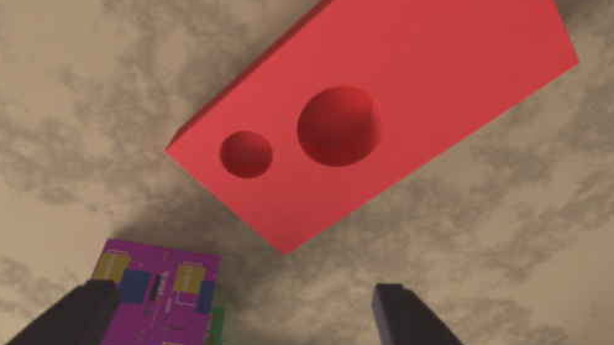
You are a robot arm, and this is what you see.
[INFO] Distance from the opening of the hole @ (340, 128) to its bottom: 0.03 metres
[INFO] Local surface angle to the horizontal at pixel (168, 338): 66°
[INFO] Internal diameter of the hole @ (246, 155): 0.03 metres
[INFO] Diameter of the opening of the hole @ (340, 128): 0.05 metres
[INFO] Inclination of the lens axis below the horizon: 60°
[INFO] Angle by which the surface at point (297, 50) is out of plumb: 90°
